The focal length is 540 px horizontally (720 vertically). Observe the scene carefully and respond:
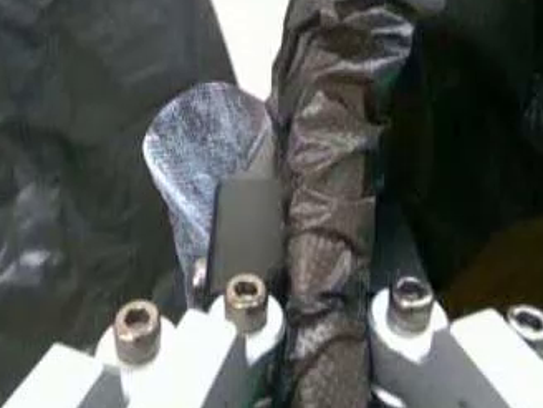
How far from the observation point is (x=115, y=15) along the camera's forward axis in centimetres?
36.2

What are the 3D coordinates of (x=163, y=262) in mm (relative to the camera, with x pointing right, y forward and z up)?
(-80, 396, -32)

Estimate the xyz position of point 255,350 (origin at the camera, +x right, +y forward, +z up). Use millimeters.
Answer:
(-3, 91, -18)

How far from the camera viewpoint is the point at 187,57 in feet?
1.33

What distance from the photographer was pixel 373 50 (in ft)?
0.36

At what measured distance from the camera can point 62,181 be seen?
1.133ft

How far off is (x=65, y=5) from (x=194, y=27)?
107 mm

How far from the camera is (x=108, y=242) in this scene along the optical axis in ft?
1.20

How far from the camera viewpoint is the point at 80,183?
352 mm

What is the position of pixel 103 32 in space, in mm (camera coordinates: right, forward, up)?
(-114, 355, 87)

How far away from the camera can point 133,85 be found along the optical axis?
373mm

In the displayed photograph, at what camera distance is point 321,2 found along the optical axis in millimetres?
113

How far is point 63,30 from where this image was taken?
336 millimetres
